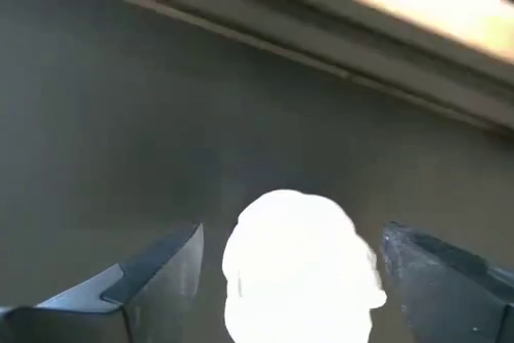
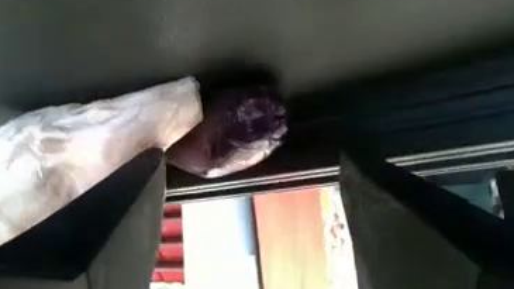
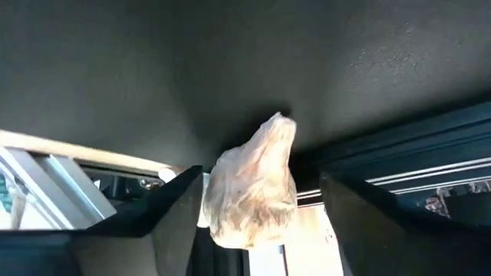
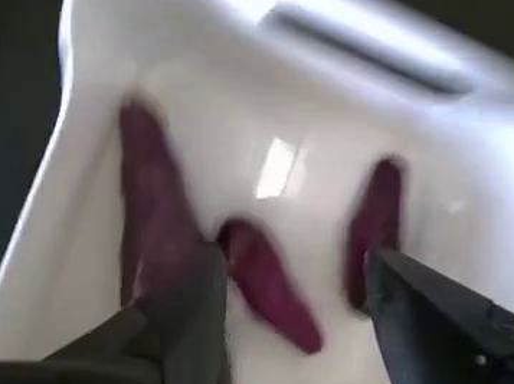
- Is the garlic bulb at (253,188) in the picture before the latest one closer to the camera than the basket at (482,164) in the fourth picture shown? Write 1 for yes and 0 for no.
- 1
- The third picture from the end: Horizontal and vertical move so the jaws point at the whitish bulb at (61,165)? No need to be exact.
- 2 inches left, then 0 inches up
